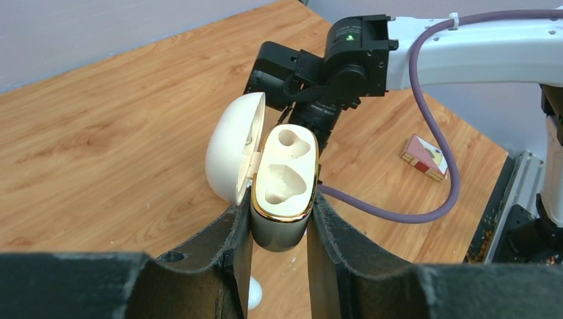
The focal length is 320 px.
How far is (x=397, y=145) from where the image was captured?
656 mm

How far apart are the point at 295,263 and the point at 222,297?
41.5 centimetres

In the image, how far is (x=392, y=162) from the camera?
625 mm

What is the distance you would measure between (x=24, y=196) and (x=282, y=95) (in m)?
0.360

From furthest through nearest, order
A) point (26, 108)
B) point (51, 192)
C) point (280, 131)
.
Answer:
1. point (26, 108)
2. point (51, 192)
3. point (280, 131)

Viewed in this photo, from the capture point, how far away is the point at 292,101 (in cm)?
36.2

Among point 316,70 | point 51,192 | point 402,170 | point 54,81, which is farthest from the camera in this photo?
point 402,170

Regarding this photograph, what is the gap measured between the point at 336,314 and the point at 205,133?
507mm

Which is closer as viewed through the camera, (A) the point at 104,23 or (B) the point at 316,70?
(B) the point at 316,70

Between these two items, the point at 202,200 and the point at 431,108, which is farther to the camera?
the point at 431,108

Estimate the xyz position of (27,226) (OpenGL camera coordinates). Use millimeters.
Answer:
(-315, -83, -393)

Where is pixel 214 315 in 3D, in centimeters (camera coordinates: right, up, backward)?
(-1.2, -2.8, -5.8)

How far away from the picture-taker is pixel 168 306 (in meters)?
0.041

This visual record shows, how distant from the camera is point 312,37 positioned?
0.811m

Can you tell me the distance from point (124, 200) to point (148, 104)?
0.187 meters

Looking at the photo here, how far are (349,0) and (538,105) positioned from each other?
531mm

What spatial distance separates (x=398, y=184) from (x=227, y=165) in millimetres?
552

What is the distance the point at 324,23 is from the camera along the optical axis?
0.867 m

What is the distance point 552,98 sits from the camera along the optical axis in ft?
1.093

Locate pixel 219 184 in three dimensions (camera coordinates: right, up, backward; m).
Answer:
(-0.020, -0.008, -0.102)

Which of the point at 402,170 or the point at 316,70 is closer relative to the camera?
the point at 316,70

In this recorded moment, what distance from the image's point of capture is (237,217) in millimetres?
106

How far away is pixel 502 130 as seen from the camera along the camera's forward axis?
0.782 meters
